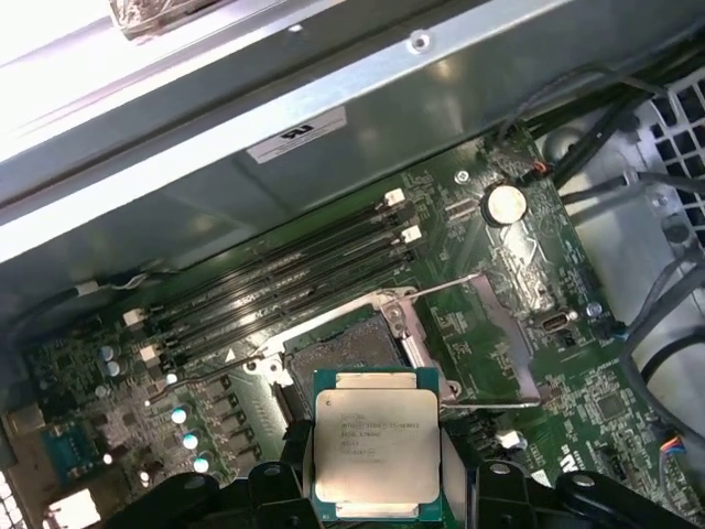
Query: Please report the distance between the lens and the cpu cover seen at column 510, row 330. In cm, please.
Result: About 23.6 cm
Query: How far away does the spot at pixel column 550, row 273 sit from the point where this was shot? In cm, please.
Result: About 23.5 cm
Query: Relative to the camera, is the spot at pixel column 88, row 142 nearer than the spot at pixel column 672, row 187? (yes/no)
Result: Yes
Query: In terms of distance to the camera, which is greater: the spot at pixel column 180, row 204 or the spot at pixel column 107, row 54?
Result: The spot at pixel column 107, row 54
Query: Q: distance between the cpu cover seen at column 510, row 330 and the spot at pixel column 550, row 273? In cm, please.
Result: About 3.7 cm
Query: What is the distance between the camera and the spot at pixel column 494, row 322? In cm, please.
Result: About 23.6 cm
Query: How far off is the spot at pixel column 107, row 54 from the spot at pixel column 88, row 142? In cm, please.
Result: About 22.3 cm
Query: Could you estimate how far the spot at pixel column 511, row 251 is from the camera? In cm, please.
Result: About 23.6 cm
